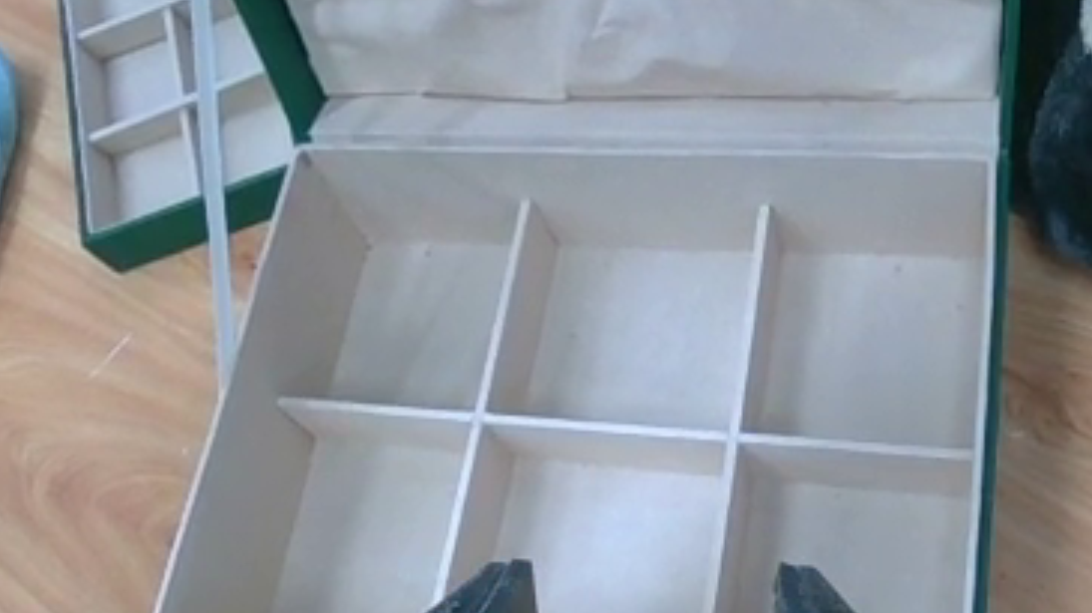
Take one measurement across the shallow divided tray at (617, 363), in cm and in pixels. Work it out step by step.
Physical span ≈ 23.3 cm
Opposite edges: (223, 406), (982, 439)
Span in pixels = √((982 − 223)² + (439 − 406)²) = 760 px
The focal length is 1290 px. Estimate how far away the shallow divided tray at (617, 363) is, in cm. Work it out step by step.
Distance from the camera = focal length × physical span / span in pixels = 1290 × 23.3 / 760 = 39.5 cm
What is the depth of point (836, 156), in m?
0.38
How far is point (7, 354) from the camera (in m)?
0.49
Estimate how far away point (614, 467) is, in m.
0.42
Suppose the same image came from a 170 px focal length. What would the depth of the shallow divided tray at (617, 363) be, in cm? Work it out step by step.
Distance from the camera = focal length × physical span / span in pixels = 170 × 23.3 / 760 = 5.2 cm
